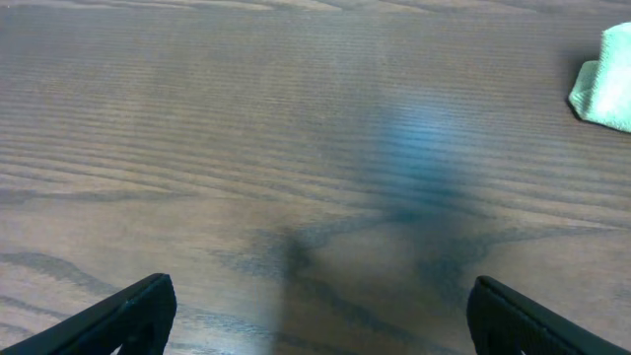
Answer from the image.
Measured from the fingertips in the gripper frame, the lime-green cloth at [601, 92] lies 18 cm to the right, 3 cm up and 14 cm forward.
